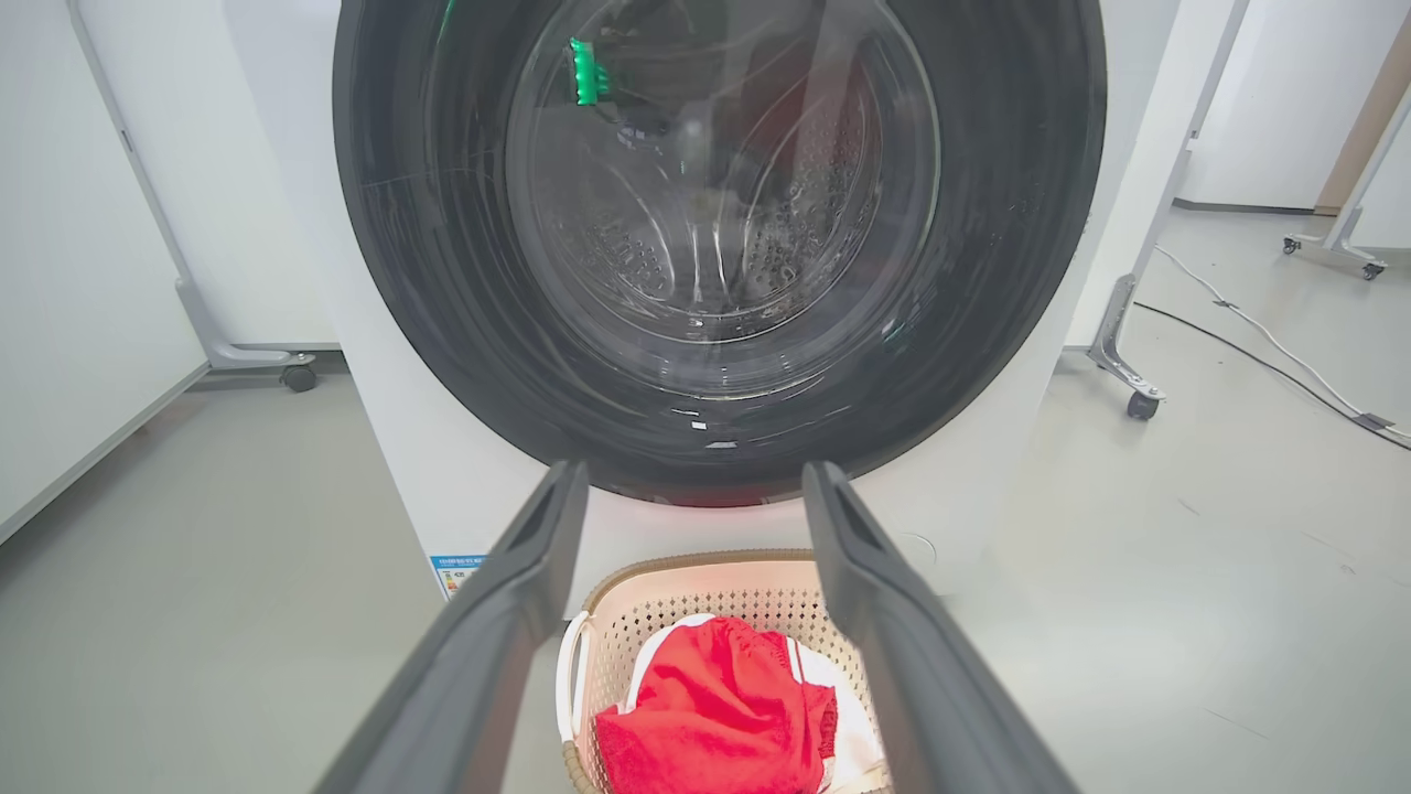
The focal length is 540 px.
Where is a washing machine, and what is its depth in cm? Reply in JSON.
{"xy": [692, 218], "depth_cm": 41.6}
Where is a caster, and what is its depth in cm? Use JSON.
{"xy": [1139, 406], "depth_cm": 101.2}
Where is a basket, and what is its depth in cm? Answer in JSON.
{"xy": [752, 586], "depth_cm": 53.5}
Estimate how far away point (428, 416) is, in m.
0.45
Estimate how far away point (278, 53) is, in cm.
31.5
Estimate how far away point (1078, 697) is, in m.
0.55
